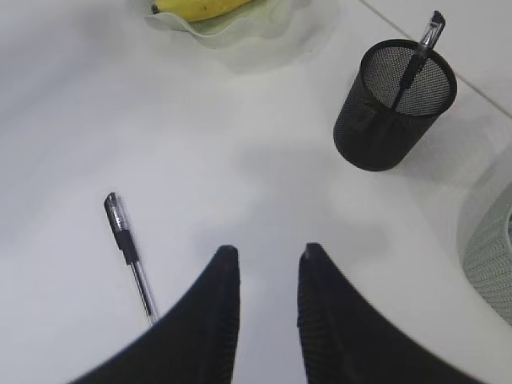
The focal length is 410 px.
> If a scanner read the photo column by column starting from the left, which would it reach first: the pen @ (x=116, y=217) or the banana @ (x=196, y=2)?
The pen
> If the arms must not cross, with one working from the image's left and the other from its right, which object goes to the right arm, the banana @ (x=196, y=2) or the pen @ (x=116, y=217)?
The banana
